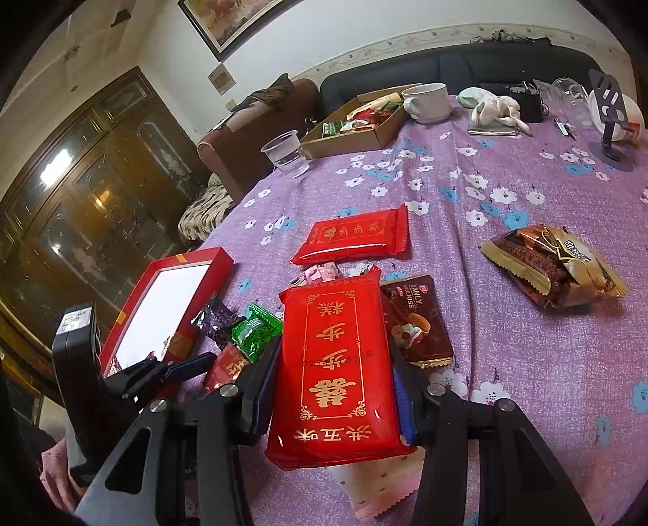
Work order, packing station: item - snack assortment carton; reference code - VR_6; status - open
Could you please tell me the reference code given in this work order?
VR_6
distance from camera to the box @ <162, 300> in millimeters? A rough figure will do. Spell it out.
three hundred forty-four millimetres
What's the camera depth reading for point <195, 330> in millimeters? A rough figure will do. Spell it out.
two hundred fifty-four millimetres
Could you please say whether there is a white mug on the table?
Yes, a white mug is standing near the back of the table.
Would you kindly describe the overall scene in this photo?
A black gripper reaches over a table covered with a purple floral cloth, with a red packet bearing gold Chinese characters between its jaws. Other wrapped snacks, a red-edged box, a white mug, a clear cup and an open cardboard box are spread around the table. Behind it are a dark sofa, a brown armchair and an ornate door.
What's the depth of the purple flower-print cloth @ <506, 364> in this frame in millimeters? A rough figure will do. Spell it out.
one hundred thirteen millimetres
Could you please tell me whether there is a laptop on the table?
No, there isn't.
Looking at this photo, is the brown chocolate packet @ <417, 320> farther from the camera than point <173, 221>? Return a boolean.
false
